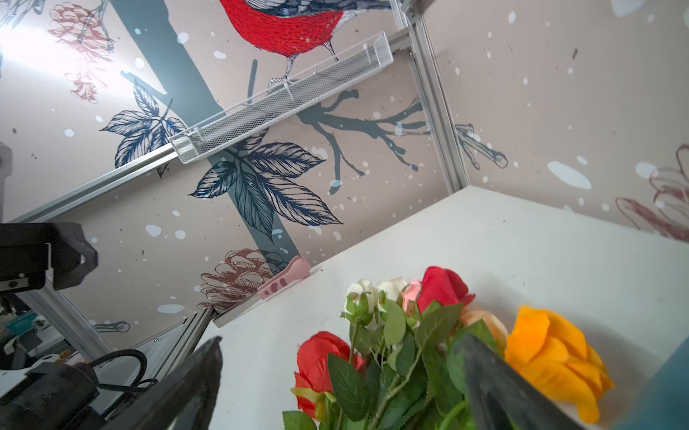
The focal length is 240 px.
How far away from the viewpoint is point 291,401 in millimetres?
296

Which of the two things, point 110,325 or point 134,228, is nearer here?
point 134,228

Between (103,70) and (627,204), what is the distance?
3.042ft

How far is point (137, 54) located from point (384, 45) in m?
0.51

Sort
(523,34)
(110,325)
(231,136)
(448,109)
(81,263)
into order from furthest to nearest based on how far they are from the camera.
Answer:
(110,325)
(448,109)
(231,136)
(523,34)
(81,263)

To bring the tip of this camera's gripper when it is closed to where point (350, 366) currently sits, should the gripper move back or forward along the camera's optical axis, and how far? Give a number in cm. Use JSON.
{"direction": "forward", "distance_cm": 14.3}

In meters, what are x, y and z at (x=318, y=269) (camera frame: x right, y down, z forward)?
(-0.057, 0.126, 0.558)

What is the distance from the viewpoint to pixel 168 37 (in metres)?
0.51

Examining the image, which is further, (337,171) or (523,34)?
(337,171)

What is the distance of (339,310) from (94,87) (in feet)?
2.19

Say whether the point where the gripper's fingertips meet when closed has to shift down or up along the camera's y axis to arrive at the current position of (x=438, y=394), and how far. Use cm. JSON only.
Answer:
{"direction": "down", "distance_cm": 9.4}

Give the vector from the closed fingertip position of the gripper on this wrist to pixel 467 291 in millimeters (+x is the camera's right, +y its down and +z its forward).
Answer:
(129, 27, 155)

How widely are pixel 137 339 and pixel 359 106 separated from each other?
82.1 cm

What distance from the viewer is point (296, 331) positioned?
0.40 meters

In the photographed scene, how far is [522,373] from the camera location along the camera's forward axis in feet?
0.60

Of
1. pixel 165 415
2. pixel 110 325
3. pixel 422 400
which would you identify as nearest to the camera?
pixel 165 415

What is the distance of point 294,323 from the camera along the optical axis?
0.43m

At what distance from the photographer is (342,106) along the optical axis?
58.0 centimetres

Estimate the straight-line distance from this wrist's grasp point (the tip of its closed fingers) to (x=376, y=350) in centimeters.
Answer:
20.9

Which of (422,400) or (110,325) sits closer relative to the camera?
(422,400)

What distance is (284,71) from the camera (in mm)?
548

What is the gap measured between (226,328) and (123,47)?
593 mm

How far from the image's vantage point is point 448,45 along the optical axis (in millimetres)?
490

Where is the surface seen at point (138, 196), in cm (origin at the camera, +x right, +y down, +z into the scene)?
(-48.6, -3.3, 57.2)

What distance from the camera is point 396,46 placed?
0.53 metres

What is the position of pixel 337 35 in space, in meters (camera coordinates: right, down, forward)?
(-0.014, -0.370, 0.543)

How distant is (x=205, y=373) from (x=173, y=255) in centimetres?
65.7
